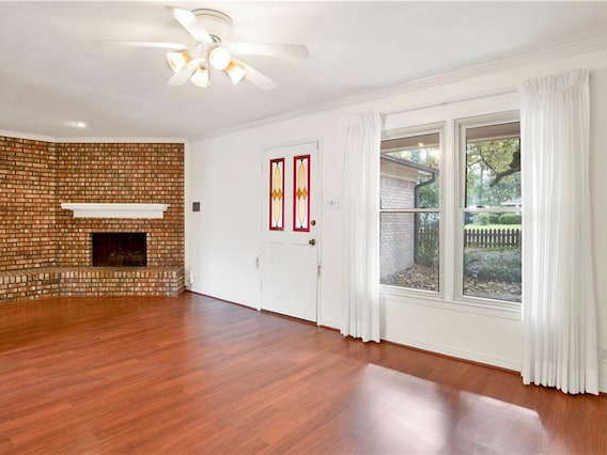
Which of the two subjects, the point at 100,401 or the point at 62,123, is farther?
the point at 62,123

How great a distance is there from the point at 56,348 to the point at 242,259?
239cm

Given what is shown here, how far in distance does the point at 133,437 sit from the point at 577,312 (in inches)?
119

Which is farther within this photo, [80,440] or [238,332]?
[238,332]

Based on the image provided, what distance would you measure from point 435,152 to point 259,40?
6.22 feet

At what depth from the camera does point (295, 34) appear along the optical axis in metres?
2.56

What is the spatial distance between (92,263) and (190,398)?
455 cm

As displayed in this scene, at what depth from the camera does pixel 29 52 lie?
2863 millimetres

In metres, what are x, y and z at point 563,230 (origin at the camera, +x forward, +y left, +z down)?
(2.63, -1.90, 0.02)

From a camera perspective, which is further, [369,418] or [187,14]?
[369,418]

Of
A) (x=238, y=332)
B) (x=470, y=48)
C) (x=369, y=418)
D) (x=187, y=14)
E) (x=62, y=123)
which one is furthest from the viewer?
(x=62, y=123)

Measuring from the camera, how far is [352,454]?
1.91 meters

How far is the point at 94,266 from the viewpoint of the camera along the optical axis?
6071 millimetres

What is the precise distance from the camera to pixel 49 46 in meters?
2.75

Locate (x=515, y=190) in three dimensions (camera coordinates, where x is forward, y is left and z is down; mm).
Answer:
(3043, -1788, -311)

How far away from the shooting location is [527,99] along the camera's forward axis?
9.23ft

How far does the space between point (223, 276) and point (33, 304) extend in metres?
2.61

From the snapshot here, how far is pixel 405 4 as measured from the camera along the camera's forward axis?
2188 mm

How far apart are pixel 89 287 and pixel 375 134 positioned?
4903 millimetres

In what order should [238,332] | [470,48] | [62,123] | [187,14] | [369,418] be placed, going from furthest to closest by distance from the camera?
[62,123] > [238,332] > [470,48] > [369,418] > [187,14]

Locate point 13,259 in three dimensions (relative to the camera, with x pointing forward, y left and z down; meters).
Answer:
(5.53, 4.39, 0.48)

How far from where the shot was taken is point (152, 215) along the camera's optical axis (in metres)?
5.96

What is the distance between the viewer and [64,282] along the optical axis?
5.64m
